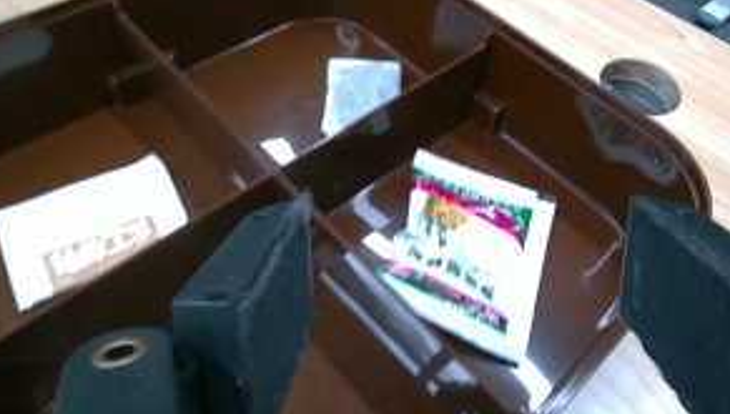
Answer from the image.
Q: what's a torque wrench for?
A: It tightens a bolt or nut to a set torque.
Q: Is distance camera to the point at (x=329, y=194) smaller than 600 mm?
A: yes
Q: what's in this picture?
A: A glossy brown divided tray on a wooden surface with a few small packets in its compartments, seen between two dark gripper fingers.
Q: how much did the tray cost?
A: Can't tell from a photo.
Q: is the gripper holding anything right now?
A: No, the fingers are open and nothing is held between them.
